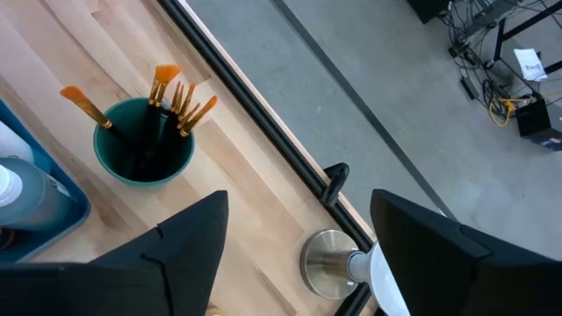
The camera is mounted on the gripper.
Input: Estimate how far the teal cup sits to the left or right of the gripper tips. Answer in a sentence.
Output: Relative to the jaws, the side-to-side position of the teal cup is 0.179 metres left.
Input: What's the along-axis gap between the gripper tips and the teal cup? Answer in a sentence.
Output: To be level with the teal cup, the gripper must still advance 0.177 metres.
